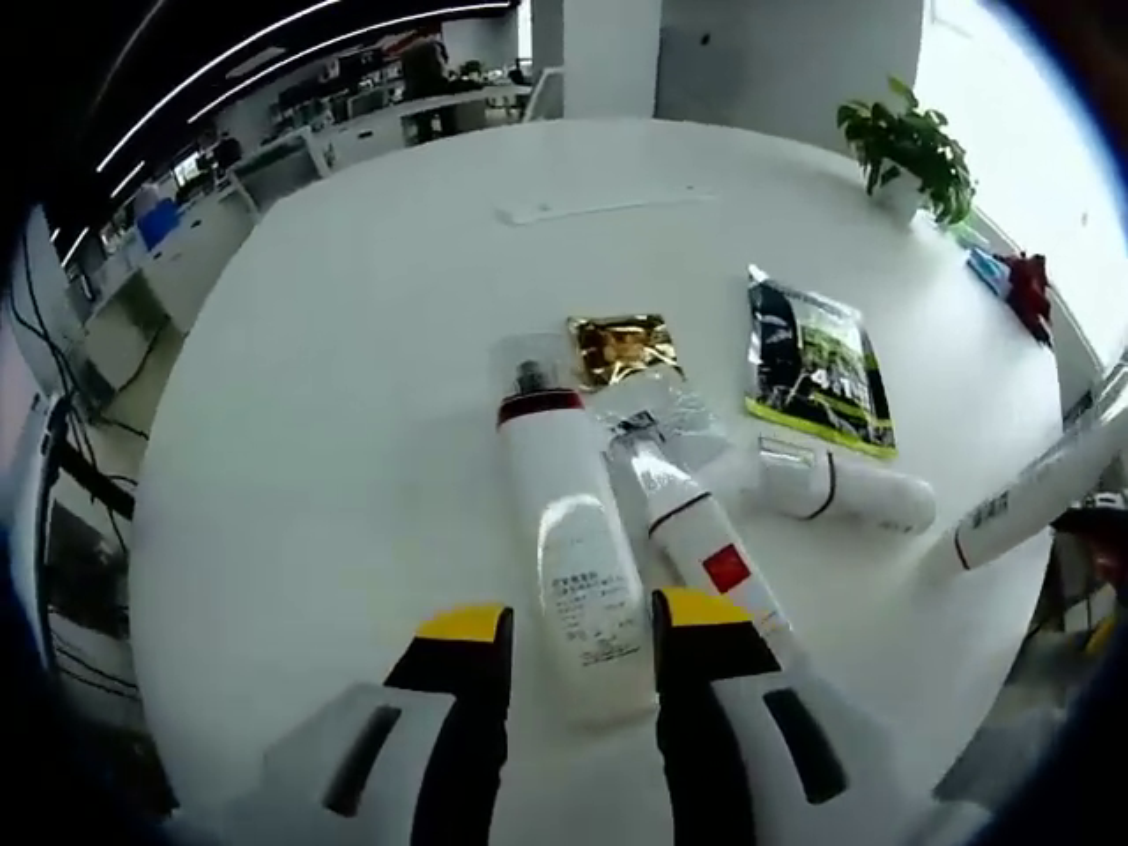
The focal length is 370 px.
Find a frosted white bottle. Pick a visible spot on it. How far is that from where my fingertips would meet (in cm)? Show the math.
Where the fingertips would meet: pixel (564, 566), depth: about 12.4 cm
Frosted white bottle: pixel (593, 598), depth: about 11.4 cm
Forward = object depth - fingertip depth = 11.4 - 12.4 = -1.0 cm
Right of the fingertips: about 1.0 cm
Down from the fingertips: about 0.8 cm
Total distance = sqrt(forward^2 + right^2 + down^2) = sqrt((-1.0)^2 + 1.0^2 + 0.8^2) = 1.6 cm
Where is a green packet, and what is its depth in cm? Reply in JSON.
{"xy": [813, 362], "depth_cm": 21.5}
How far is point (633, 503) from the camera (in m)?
0.170
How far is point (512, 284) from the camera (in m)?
0.267
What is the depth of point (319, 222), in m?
0.403
